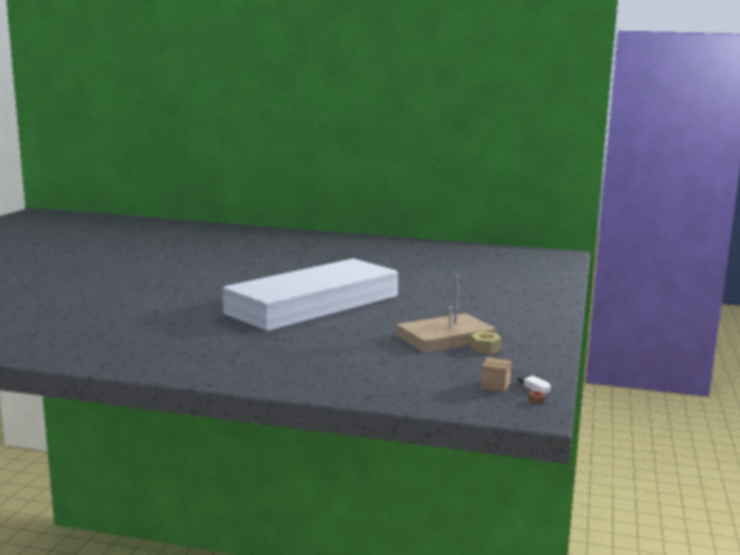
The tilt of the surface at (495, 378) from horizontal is 90°.
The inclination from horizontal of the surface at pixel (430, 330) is 1°.
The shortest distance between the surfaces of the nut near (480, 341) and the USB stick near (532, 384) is 88 mm.
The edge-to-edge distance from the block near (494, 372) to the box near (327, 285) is 296 mm.
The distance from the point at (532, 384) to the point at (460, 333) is 156 mm.
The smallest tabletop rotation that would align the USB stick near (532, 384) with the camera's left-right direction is 56°.
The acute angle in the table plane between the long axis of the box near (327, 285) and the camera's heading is 46°.
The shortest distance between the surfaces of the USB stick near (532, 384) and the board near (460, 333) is 127 mm.
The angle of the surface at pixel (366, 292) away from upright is 0°.
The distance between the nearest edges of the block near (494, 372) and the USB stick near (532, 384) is 9 mm.
